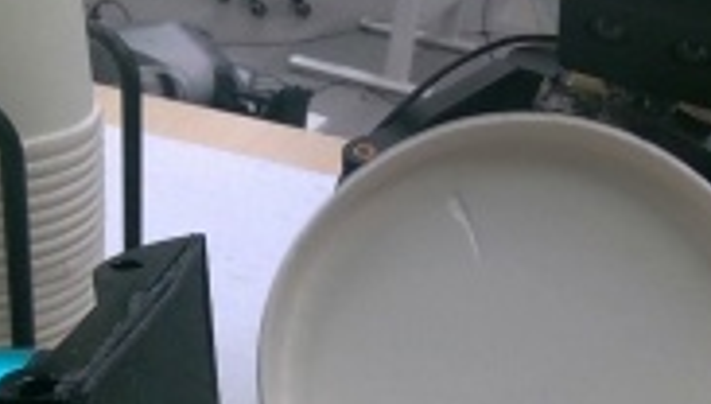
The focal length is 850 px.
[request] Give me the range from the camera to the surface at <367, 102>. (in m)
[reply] 2.673
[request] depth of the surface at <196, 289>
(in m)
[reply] 0.100
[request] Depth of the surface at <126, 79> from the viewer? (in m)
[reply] 0.287
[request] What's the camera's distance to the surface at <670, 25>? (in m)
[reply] 0.172
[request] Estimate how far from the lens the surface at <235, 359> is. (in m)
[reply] 0.346
